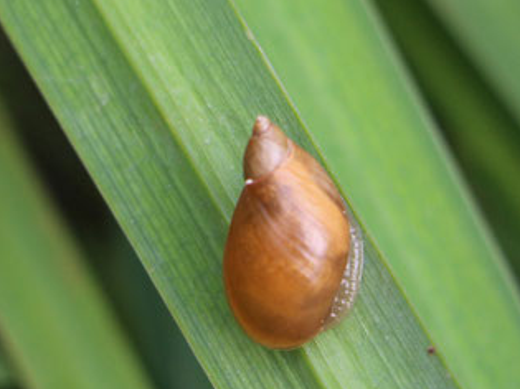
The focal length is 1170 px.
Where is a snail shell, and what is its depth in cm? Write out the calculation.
Location: (289, 244)
Edge pixels: (264, 116), (296, 346)
Span in pixels = √((296 - 264)² + (346 - 116)²) = 232 px
Real span ≈ 1.4 cm
Distance from the camera = focal length · real span / span in pixels = 1170 · 1.4 / 232 = 7.1 cm
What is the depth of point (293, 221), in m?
0.073
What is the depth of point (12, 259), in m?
0.103
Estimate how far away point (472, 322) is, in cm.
8.6
